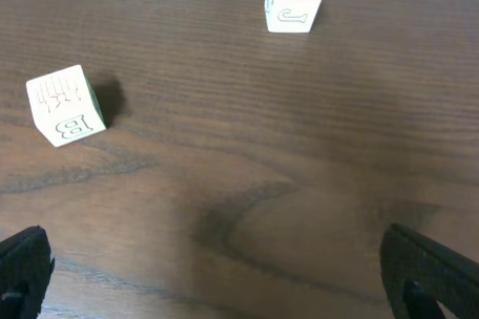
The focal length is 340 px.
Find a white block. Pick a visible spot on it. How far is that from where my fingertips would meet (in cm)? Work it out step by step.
Where the fingertips would meet: at (209, 253), depth ≈ 9.5 cm
White block: at (62, 99), depth ≈ 18.0 cm
Forward = object depth − fingertip depth = 18.0 − 9.5 = 8.5 cm
Right of the fingertips ≈ -7.8 cm
Down from the fingertips ≈ -5.0 cm
Total distance = √(forward² + right² + down²) = √(8.5² + (-7.8)² + (-5.0)²) = 12.6 cm
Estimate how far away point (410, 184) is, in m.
0.191
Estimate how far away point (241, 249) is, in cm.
17.5
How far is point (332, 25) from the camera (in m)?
0.244
